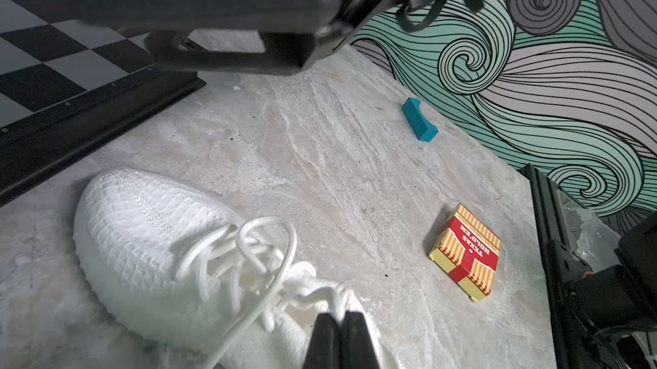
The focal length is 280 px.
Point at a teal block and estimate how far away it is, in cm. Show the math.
Position in the image: (419, 123)
Edges: (406, 100), (431, 140)
Size in the image = √((431 − 406)² + (140 − 100)²) = 47 px
Actual size ≈ 8.1 cm
Distance = focal length × actual size ÷ size in the image = 280 × 8.1 ÷ 47 = 48.3 cm
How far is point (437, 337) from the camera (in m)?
0.252
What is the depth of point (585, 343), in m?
0.317
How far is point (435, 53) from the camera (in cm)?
59.2
